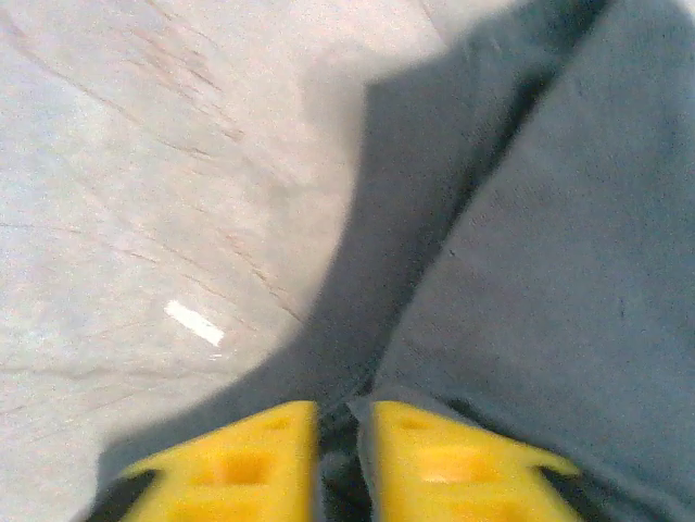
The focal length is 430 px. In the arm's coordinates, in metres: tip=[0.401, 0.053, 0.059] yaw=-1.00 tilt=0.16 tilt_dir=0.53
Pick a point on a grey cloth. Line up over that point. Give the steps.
Grey cloth: pixel (510, 287)
Where the gripper would land: (342, 338)
Error right in the picture ≈ 0.047 m
Error up in the picture ≈ 0.019 m
Picture right, in the arm's axes = (cos(yaw), sin(yaw)) = (cos(-1.00), sin(-1.00)) = (0.540, -0.841)
Picture up, in the arm's axes = (-sin(yaw), cos(yaw)) = (0.841, 0.540)
Move = error right × picture right + error up × picture up = 0.047 × (0.540, -0.841) + 0.019 × (0.841, 0.540) = (0.041, -0.029) m
Target = tip + move = (0.401, 0.053) + (0.041, -0.029) = (0.442, 0.024) m
Distance to move = √(0.041² + (-0.029)²) = 0.050 m
Lined up before moving (within 0.02 m)? 0.050 ≥ 0.02, so no
